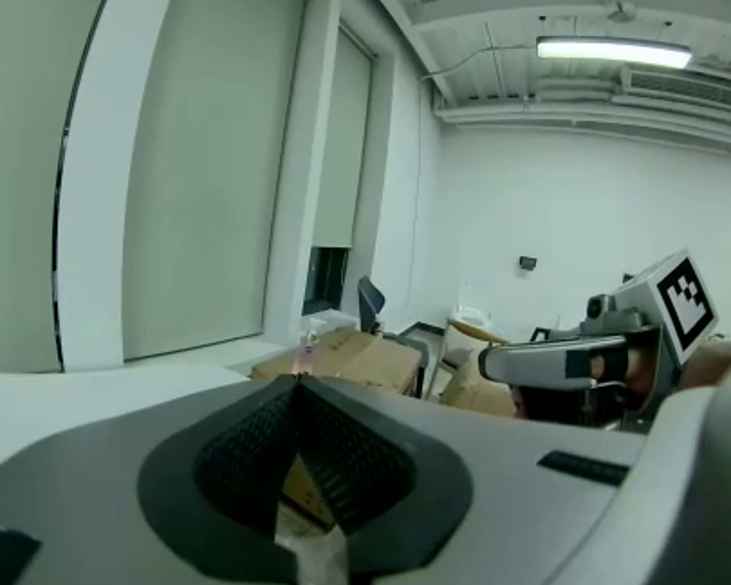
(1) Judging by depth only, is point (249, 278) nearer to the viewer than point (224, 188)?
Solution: No.
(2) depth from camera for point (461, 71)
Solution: Roughly 236.4 cm.
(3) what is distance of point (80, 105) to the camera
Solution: Roughly 38.4 cm.
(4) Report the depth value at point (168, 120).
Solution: Roughly 75.4 cm.
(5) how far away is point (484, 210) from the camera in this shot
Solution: Roughly 309.7 cm.
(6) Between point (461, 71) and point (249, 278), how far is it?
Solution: Roughly 298.5 cm.
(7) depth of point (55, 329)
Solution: Roughly 60.8 cm.
